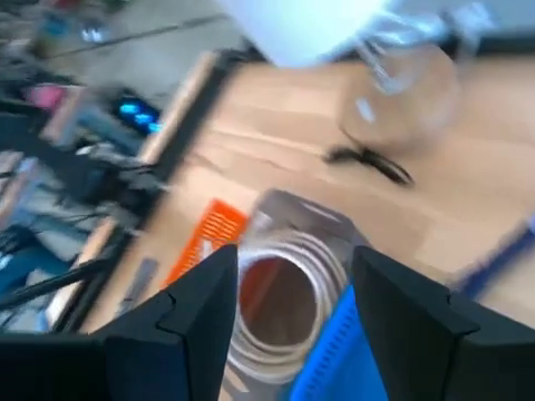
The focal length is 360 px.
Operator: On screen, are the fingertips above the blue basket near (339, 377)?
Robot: Yes.
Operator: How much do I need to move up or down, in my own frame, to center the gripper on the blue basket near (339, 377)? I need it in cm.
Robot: 22.2 centimeters down.
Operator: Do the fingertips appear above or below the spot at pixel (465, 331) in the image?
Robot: Above.
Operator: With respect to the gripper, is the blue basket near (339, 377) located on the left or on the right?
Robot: Right.
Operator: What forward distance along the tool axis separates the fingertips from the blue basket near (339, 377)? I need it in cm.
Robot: 16.4 centimeters.
